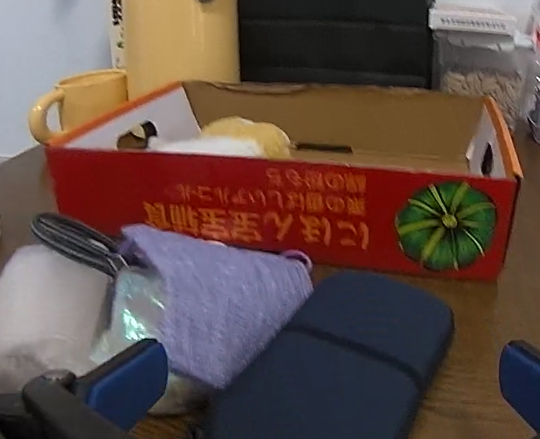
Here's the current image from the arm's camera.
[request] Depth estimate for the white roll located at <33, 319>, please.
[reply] About 21.6 cm.
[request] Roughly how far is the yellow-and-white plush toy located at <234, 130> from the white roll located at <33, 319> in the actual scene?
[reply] About 23.2 cm.
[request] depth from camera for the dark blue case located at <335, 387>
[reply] About 18.4 cm.
